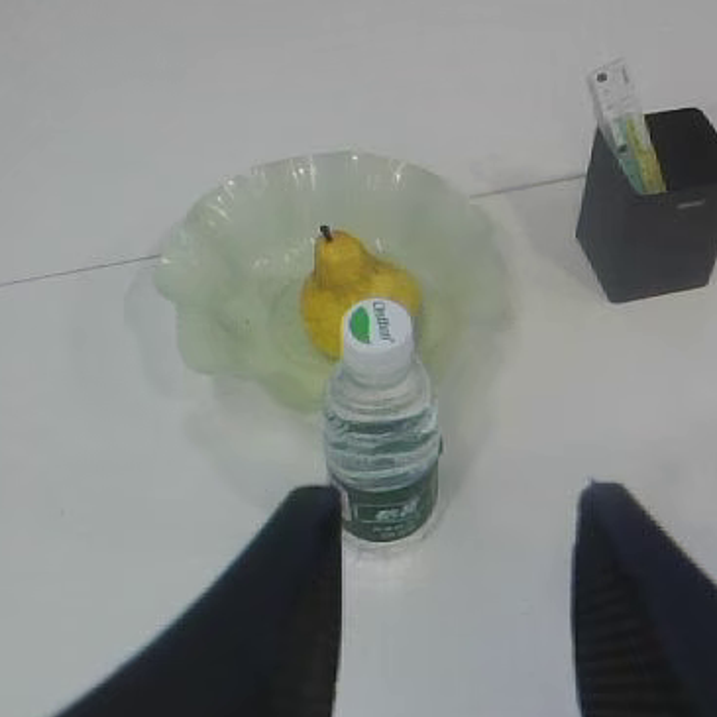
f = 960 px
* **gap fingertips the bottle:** 33.0 cm.
